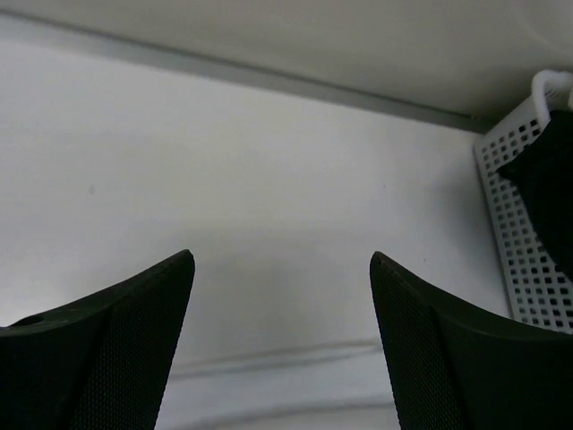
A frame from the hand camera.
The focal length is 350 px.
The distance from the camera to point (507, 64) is 36 cm.
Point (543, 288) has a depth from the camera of 35 cm.
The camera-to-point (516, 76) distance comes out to 39 cm.
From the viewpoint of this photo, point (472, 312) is 8 cm away.
